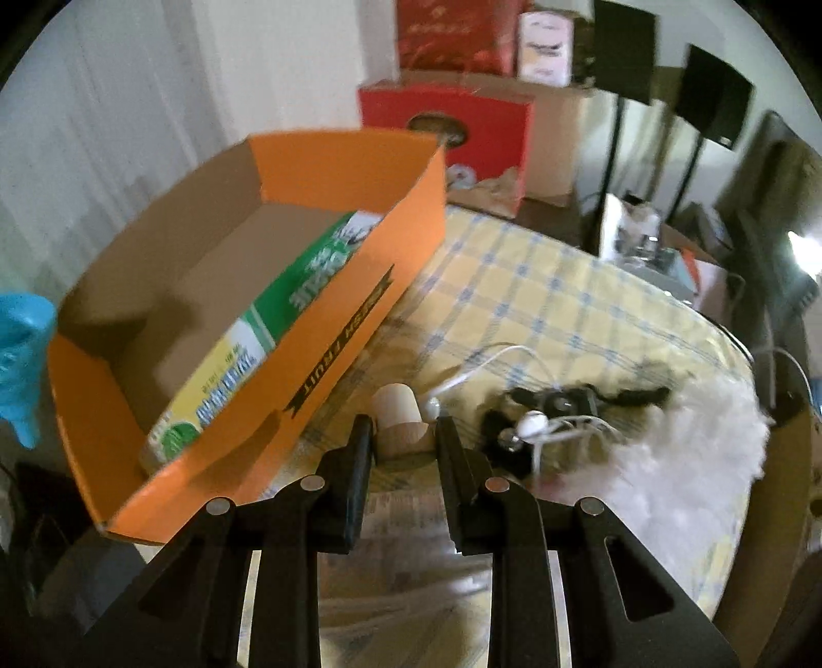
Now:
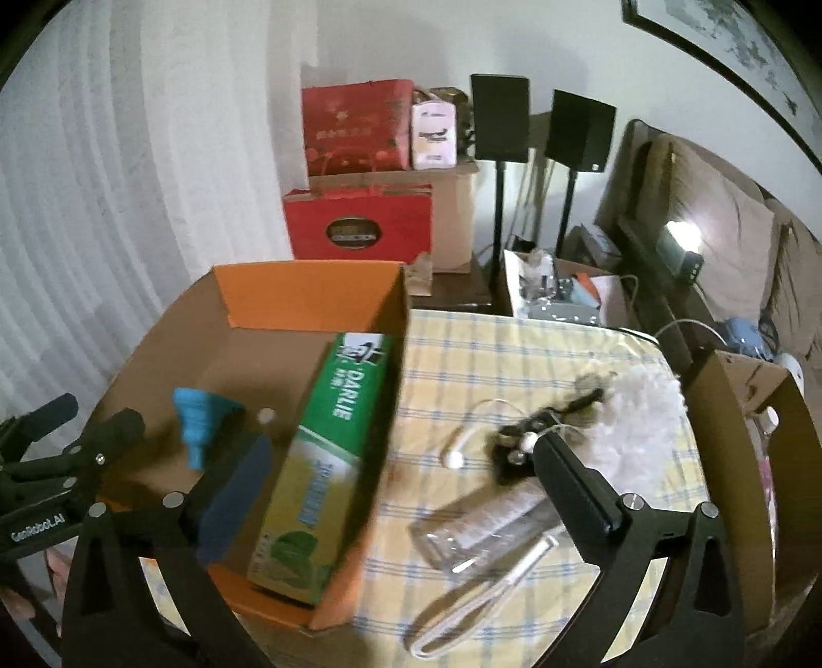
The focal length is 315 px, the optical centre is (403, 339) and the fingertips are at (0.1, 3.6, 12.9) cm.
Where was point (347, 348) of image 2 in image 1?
[348, 228]
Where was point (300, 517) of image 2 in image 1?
[199, 410]
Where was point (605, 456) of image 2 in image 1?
[627, 508]
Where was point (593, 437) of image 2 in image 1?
[621, 463]
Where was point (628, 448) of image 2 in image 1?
[666, 507]
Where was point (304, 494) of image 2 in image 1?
[214, 384]
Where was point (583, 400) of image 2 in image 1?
[640, 395]
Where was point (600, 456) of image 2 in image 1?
[619, 504]
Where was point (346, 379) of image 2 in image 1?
[325, 262]
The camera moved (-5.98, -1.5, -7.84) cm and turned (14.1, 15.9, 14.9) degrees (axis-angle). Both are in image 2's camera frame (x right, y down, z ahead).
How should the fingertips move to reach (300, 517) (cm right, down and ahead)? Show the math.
Same point in image 1: (199, 410)
Lens distortion: too large to triangulate
Estimated depth ~ 17.0 cm
Right of the camera ~ -6.6 cm
Down from the camera ~ 11.4 cm
From the fingertips = (right, down, depth) - fingertips = (-6.6, 11.4, 17.0) - (0.1, 3.6, 12.9) = (-6.7, 7.8, 4.1) cm
Between the fingers? no
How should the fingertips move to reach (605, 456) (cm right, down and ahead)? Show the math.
Same point in image 1: (627, 508)
Lens distortion: too large to triangulate
Estimated depth ~ 16.4 cm
Right of the camera ~ 13.2 cm
Down from the camera ~ 7.6 cm
From the fingertips = (right, down, depth) - fingertips = (13.2, 7.6, 16.4) - (0.1, 3.6, 12.9) = (13.1, 4.0, 3.5) cm
Between the fingers? no
